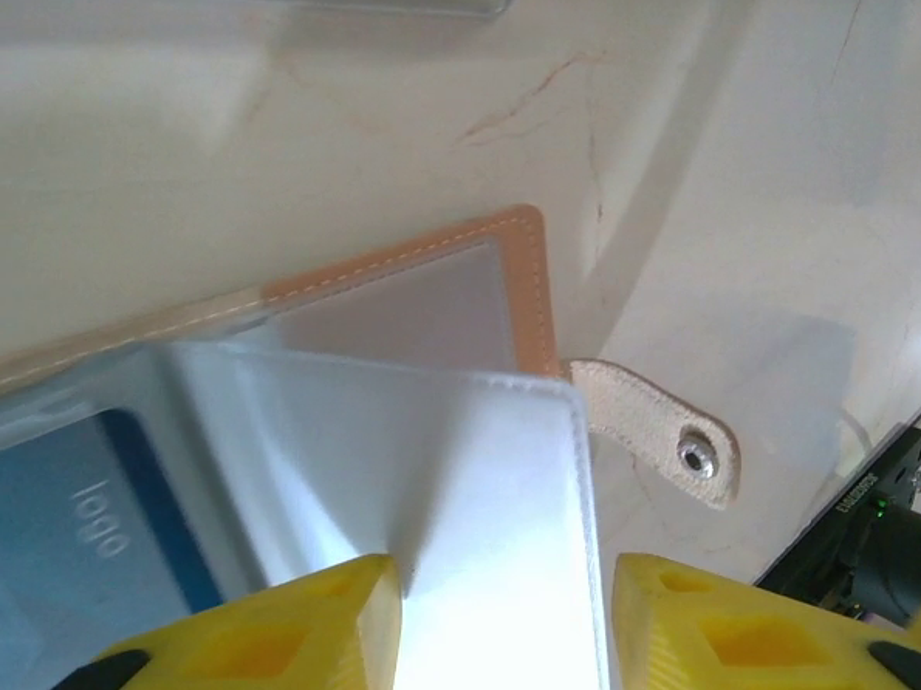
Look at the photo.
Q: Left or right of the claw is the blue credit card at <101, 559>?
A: left
